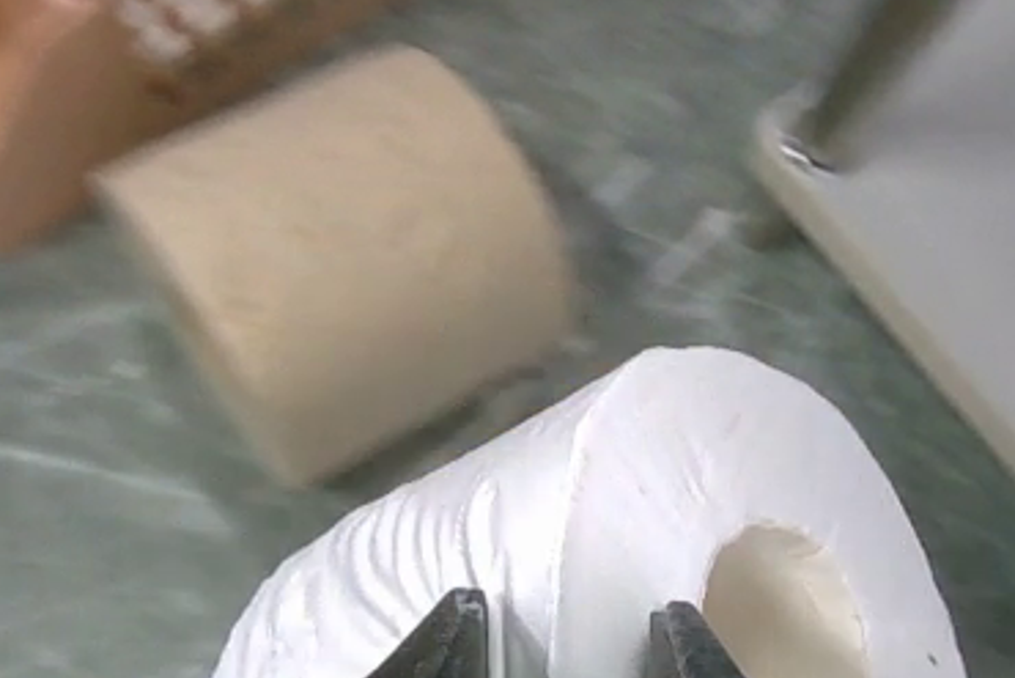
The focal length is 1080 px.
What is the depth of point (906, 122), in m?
0.405
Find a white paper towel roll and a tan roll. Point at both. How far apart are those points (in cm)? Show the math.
White paper towel roll: at (692, 478), depth ≈ 16.3 cm
Tan roll: at (352, 240), depth ≈ 30.7 cm
Gap across the image ≈ 11.1 cm
Depth gap = 30.7 − 16.3 = 14.4 cm
Total distance = √(gap across the image² + depth gap²) = √(11.1² + 14.4²) = 18.2 cm
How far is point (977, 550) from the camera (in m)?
0.439
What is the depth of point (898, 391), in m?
0.450
